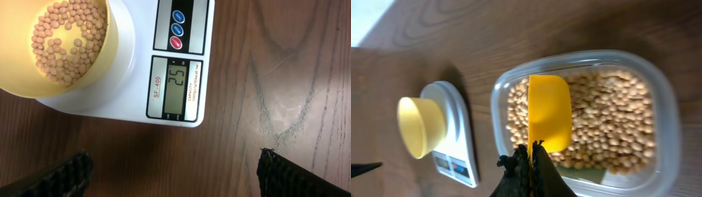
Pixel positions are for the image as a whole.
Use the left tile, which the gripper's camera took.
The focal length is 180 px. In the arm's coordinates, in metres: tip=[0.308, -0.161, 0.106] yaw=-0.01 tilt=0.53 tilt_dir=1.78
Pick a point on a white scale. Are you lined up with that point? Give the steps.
White scale: at (123, 52)
Where the gripper would land: (187, 133)
Error right in the image ≈ -0.066 m
Error up in the image ≈ 0.086 m
Image right, in the arm's axes = (cos(yaw), sin(yaw)) = (cos(-0.01), sin(-0.01)) = (1.000, -0.010)
Image up, in the arm's axes = (-sin(yaw), cos(yaw)) = (0.010, 1.000)
Move = error right · image right + error up · image up = -0.066 · (1.000, -0.010) + 0.086 · (0.010, 1.000) = (-0.065, 0.087) m
New position = tip + move = (0.308, -0.161) + (-0.065, 0.087) = (0.243, -0.074) m
Length of the move = √((-0.065)² + 0.087²) = 0.109 m
Lined up (within 0.02 m)? 0.109 ≥ 0.02, so no
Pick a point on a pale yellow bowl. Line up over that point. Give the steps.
Pale yellow bowl: at (16, 54)
Where the gripper would land: (187, 133)
Error right in the image ≈ -0.160 m
Error up in the image ≈ 0.077 m
Image right, in the arm's axes = (cos(yaw), sin(yaw)) = (cos(-0.01), sin(-0.01)) = (1.000, -0.010)
Image up, in the arm's axes = (-sin(yaw), cos(yaw)) = (0.010, 1.000)
Move = error right · image right + error up · image up = -0.160 · (1.000, -0.010) + 0.077 · (0.010, 1.000) = (-0.159, 0.079) m
New position = tip + move = (0.308, -0.161) + (-0.159, 0.079) = (0.149, -0.082) m
Length of the move = √((-0.159)² + 0.079²) = 0.178 m
Already lined up (within 0.02 m)? 0.178 ≥ 0.02, so no
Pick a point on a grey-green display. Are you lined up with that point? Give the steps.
Grey-green display: at (175, 101)
Where the gripper would land: (187, 133)
Error right in the image ≈ -0.013 m
Error up in the image ≈ 0.036 m
Image right, in the arm's axes = (cos(yaw), sin(yaw)) = (cos(-0.01), sin(-0.01)) = (1.000, -0.010)
Image up, in the arm's axes = (-sin(yaw), cos(yaw)) = (0.010, 1.000)
Move = error right · image right + error up · image up = -0.013 · (1.000, -0.010) + 0.036 · (0.010, 1.000) = (-0.013, 0.036) m
New position = tip + move = (0.308, -0.161) + (-0.013, 0.036) = (0.295, -0.125) m
Length of the move = √((-0.013)² + 0.036²) = 0.038 m
Lined up (within 0.02 m)? 0.038 ≥ 0.02, so no
